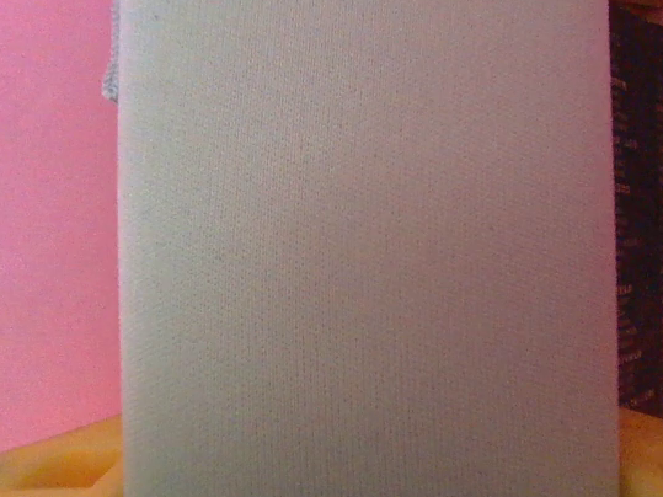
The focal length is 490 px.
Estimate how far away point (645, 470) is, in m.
0.064
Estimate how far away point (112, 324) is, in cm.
12.4
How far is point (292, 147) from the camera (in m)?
0.065
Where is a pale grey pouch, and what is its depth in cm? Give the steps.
Position in the image: (367, 240)
Edges: (119, 239), (613, 239)
Span in pixels = 613 - 119 = 494 px
Physical span ≈ 6.7 cm
Distance = focal length · physical span / span in pixels = 490 · 6.7 / 494 = 6.6 cm
